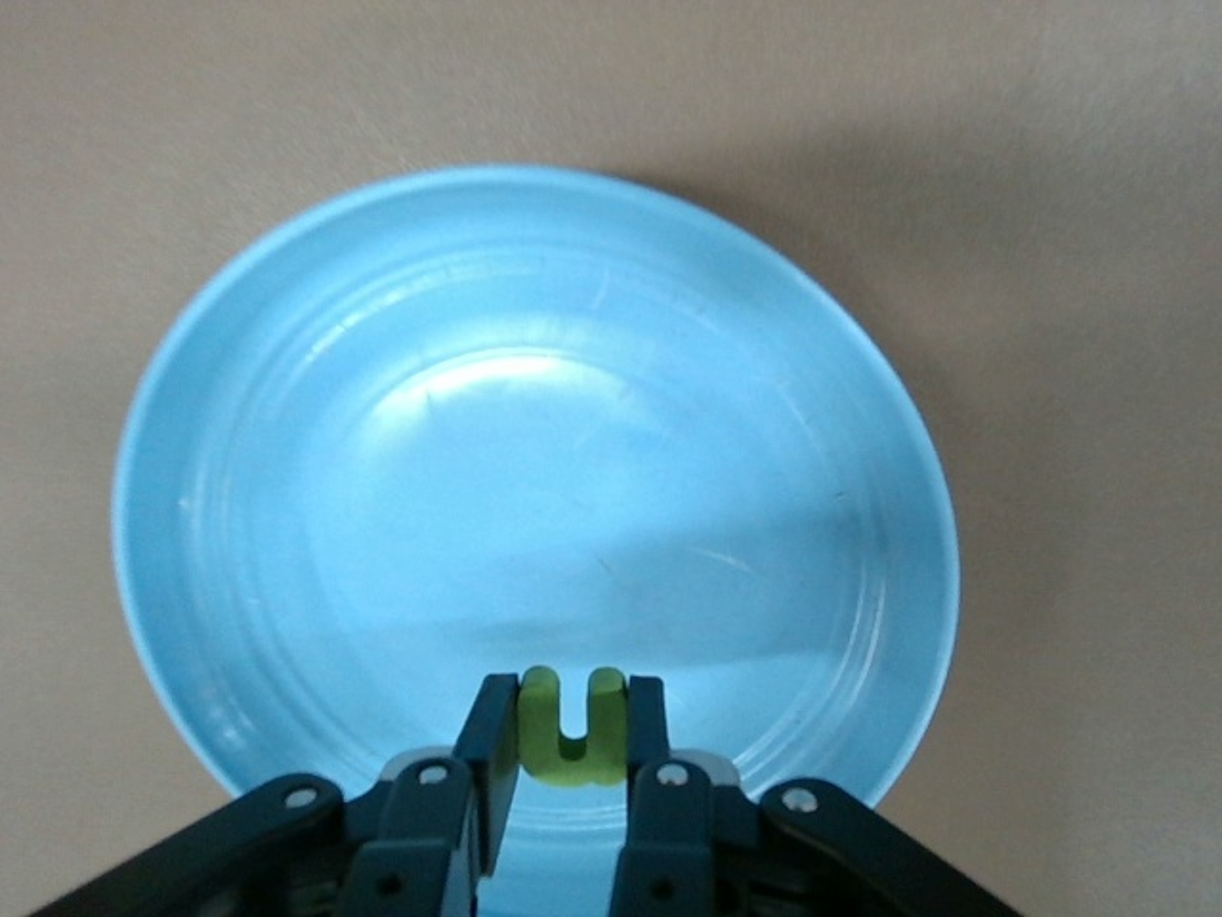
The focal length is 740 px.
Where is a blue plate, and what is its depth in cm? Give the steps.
Location: (489, 419)
Edge pixels: (117, 476), (946, 488)
Apparent size = sqrt((946 - 117)**2 + (488 - 476)**2) = 829 px
Real size ~ 18.6 cm
Distance = focal length * real size / apparent size = 740 * 18.6 / 829 = 16.6 cm
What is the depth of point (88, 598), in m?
0.215
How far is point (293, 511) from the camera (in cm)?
19.4
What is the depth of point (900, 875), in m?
0.093
